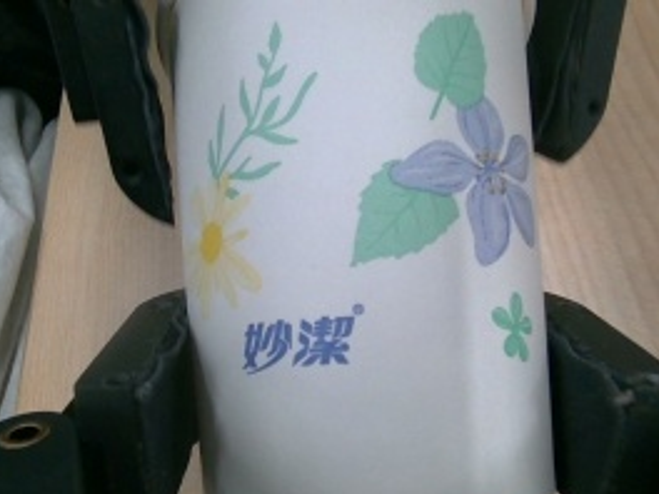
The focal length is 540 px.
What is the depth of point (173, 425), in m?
0.073
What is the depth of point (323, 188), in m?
0.068
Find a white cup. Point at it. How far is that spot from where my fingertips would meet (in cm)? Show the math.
Where the fingertips would meet: at (353, 330), depth ≈ 11.2 cm
White cup: at (358, 198), depth ≈ 6.8 cm
Ahead = object depth − fingertip depth = 6.8 − 11.2 = -4.4 cm
Right of the fingertips ≈ -0.3 cm
Down from the fingertips ≈ -1.9 cm
Total distance = √(ahead² + right² + down²) = √((-4.4)² + (-0.3)² + (-1.9)²) = 4.8 cm
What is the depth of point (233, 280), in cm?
7.3
